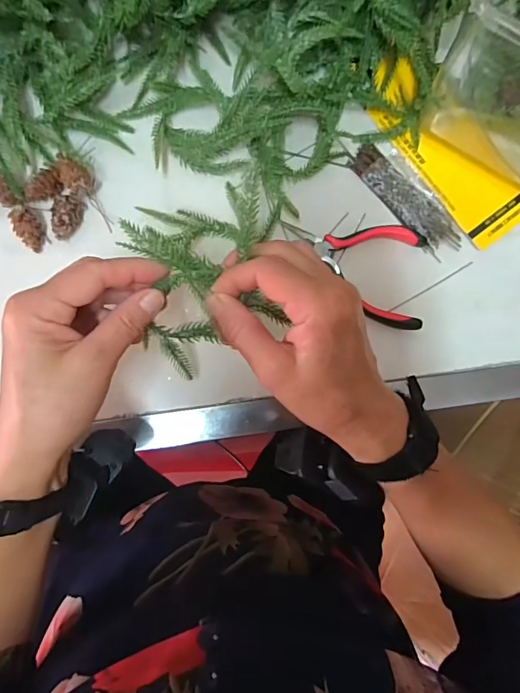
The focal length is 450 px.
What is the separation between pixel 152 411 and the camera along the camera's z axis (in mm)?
375

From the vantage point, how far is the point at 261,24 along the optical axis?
1.275 feet

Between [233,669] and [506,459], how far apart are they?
2.054ft

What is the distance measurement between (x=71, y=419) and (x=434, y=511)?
0.761 ft

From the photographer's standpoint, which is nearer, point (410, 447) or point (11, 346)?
point (11, 346)

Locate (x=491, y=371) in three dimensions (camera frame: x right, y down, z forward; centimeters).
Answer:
(20.2, 2.2, 40.0)

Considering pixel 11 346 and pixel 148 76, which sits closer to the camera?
pixel 11 346

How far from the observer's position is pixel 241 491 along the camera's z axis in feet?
1.575

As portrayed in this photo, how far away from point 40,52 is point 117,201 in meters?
0.126

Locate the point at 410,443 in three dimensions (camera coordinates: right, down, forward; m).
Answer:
(0.087, 0.057, 0.263)

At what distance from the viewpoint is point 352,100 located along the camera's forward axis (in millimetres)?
407

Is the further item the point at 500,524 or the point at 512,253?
the point at 512,253

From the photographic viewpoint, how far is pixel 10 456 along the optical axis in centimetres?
23.0

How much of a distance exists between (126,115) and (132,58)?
4.9 cm

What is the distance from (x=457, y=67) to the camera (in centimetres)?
40.6

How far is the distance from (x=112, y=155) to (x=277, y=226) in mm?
156

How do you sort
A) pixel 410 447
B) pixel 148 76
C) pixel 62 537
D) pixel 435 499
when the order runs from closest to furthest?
pixel 410 447 → pixel 435 499 → pixel 148 76 → pixel 62 537

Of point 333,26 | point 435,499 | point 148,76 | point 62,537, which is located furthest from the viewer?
point 62,537

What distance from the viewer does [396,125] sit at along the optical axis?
0.407 m

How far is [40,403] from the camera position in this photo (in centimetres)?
22.7

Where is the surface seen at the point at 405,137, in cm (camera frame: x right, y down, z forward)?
(12.9, -18.6, 40.7)

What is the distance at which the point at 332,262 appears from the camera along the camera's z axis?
0.390m

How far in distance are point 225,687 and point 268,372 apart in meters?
0.277
